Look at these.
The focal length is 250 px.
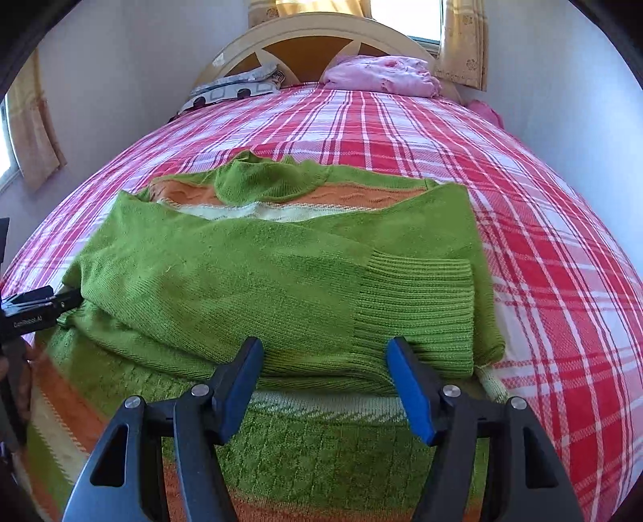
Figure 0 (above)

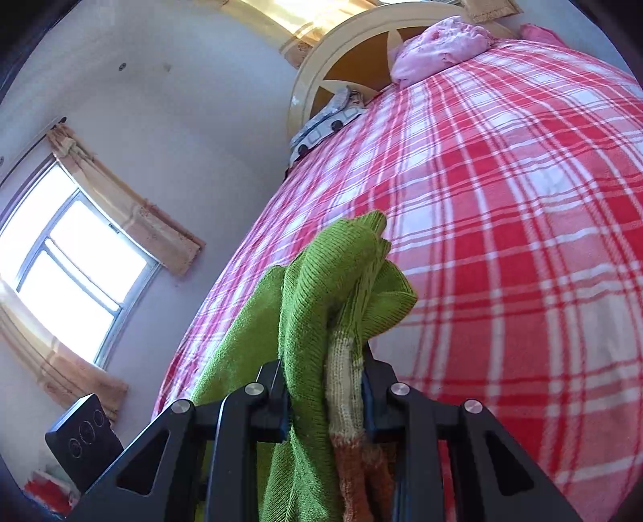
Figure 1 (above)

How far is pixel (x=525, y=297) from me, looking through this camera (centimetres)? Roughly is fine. 13 cm
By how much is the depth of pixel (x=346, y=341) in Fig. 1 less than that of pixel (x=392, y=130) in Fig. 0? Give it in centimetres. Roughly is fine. 30 cm
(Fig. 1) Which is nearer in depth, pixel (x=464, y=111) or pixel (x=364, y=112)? pixel (x=464, y=111)
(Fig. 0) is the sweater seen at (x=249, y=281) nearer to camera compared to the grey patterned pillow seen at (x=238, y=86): yes
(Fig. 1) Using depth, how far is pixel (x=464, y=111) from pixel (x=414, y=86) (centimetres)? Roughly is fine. 64 cm
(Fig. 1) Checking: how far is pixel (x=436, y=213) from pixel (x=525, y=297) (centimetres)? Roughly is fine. 15 cm
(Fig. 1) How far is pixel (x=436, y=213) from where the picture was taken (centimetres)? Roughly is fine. 25 cm
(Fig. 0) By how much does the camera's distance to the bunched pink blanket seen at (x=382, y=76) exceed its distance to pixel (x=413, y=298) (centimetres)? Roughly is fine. 71 cm
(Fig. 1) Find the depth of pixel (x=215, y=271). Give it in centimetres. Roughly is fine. 169 cm
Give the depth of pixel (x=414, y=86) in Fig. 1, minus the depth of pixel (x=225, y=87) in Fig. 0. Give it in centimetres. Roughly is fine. -24 cm
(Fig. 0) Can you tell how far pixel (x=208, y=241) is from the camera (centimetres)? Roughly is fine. 17 cm
